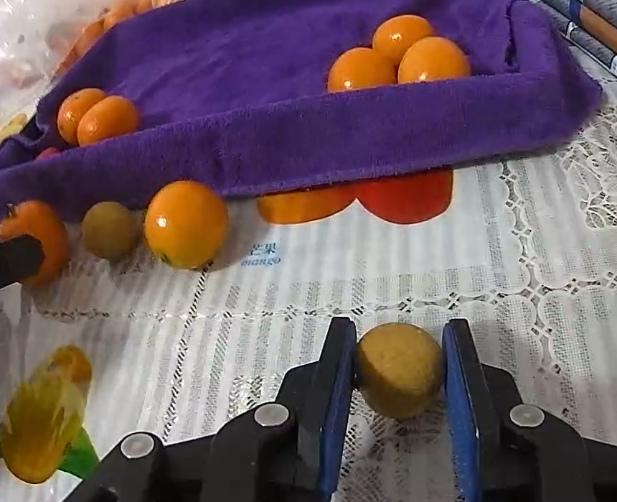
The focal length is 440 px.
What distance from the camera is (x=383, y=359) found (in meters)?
0.11

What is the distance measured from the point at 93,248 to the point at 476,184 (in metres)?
0.17

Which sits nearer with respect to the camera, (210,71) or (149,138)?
(149,138)

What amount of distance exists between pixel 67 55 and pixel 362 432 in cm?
45.6

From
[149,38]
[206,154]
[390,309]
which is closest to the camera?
[390,309]

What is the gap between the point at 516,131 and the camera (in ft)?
0.49

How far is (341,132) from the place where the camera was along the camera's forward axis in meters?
0.17

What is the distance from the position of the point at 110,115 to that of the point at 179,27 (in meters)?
0.15

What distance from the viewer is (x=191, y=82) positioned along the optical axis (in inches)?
11.07

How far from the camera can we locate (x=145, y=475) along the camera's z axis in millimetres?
66

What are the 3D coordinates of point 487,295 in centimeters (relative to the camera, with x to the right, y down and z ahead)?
(5.6, 1.5, 13.2)

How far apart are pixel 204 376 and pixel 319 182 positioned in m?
0.09

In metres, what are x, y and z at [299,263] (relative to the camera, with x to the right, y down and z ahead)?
(-0.003, 0.005, 0.165)

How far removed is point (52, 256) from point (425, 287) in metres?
0.18

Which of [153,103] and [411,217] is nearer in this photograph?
[411,217]

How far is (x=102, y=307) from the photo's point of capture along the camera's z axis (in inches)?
7.17

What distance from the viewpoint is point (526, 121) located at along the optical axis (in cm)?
14.7

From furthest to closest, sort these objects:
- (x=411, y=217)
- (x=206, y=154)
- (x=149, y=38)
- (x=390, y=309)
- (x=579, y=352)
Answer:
(x=149, y=38) > (x=206, y=154) > (x=411, y=217) > (x=390, y=309) > (x=579, y=352)

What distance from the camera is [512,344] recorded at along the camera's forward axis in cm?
12.0

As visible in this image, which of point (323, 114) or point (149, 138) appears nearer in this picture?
point (323, 114)

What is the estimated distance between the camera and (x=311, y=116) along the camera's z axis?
164 millimetres

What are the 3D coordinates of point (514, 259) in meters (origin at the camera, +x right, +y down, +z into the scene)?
(0.068, 0.004, 0.137)

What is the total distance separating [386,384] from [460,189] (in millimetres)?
90
